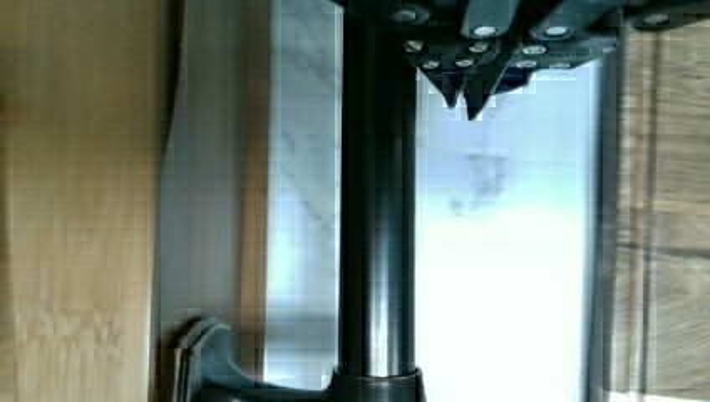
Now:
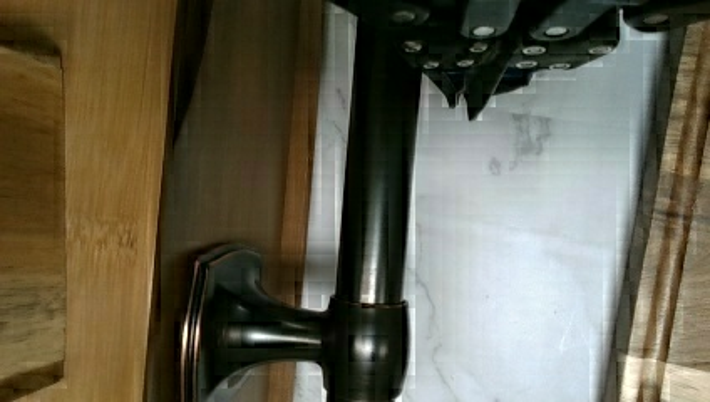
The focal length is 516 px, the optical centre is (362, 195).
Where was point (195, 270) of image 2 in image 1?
[176, 359]
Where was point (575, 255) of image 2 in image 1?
[542, 294]
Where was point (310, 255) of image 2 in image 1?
[270, 318]
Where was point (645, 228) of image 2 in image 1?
[611, 262]
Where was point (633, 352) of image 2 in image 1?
[616, 387]
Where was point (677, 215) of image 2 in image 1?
[637, 246]
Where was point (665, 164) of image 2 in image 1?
[621, 199]
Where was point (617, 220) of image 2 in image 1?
[577, 255]
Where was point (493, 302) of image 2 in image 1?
[467, 352]
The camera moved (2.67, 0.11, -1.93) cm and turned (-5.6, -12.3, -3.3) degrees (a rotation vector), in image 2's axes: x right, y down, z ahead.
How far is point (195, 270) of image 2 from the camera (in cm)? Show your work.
Match in image 1: (176, 359)
Lens distortion: small
With the camera's turn undone = (176, 359) rotated by (5.6, 12.3, 3.3) degrees = (290, 291)
Parallax in x = 290 - 195 = 95 px
Pixels from centre = 290 - 362 = -72 px
Depth = (focal length * move right - pixels from centre * move ahead) / parallax = (516 * 2.67 - (-72) * (-1.93)) / 95 = (1377.72 - 138.96) / 95 = 1238.76 / 95 = 13.0 cm
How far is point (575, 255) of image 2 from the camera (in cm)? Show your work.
Match in image 1: (542, 294)
Lens distortion: small
With the camera's turn undone = (542, 294) rotated by (5.6, 12.3, 3.3) degrees = (669, 264)
Parallax in x = 669 - 575 = 94 px
Pixels from centre = 669 - 362 = 307 px
Depth = (focal length * move right - pixels from centre * move ahead) / parallax = (516 * 2.67 - 307 * (-1.93)) / 94 = (1377.72 - (-592.51)) / 94 = 1970.23 / 94 = 21.0 cm
